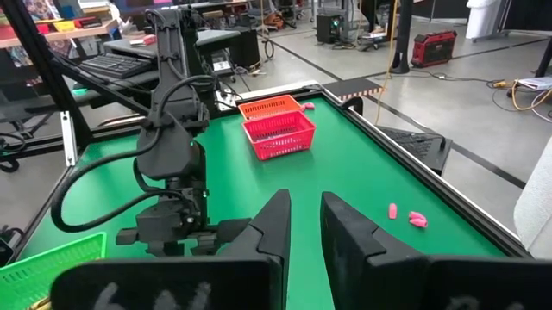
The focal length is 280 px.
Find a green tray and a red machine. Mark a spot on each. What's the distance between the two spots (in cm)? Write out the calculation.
Green tray: pixel (28, 276), depth ~ 39.5 cm
Red machine: pixel (434, 44), depth ~ 335.8 cm
Gap across the image ~ 270.5 cm
Depth gap = 335.8 - 39.5 = 296.3 cm
Distance = sqrt(gap across the image**2 + depth gap**2) = sqrt(270.5**2 + 296.3**2) = 401.2 cm
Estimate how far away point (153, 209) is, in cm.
34.6
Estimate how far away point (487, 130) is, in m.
2.15
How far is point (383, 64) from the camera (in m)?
3.52
